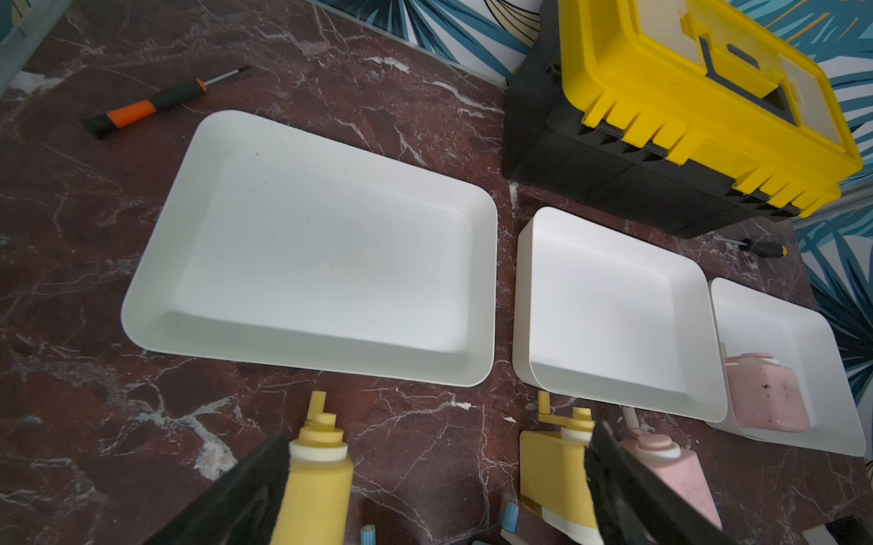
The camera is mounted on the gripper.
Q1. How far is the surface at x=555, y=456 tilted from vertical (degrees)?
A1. 1 deg

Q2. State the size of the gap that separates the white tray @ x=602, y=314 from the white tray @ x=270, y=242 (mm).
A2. 37 millimeters

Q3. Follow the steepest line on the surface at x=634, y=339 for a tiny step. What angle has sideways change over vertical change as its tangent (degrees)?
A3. 89 deg

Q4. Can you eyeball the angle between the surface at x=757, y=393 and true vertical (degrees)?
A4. 8 deg

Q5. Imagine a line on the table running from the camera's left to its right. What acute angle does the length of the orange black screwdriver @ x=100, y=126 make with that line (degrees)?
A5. 42 deg

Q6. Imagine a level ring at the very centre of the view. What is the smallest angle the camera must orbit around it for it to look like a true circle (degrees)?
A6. 26 deg

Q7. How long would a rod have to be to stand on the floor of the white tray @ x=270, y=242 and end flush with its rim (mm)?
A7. 37 millimeters

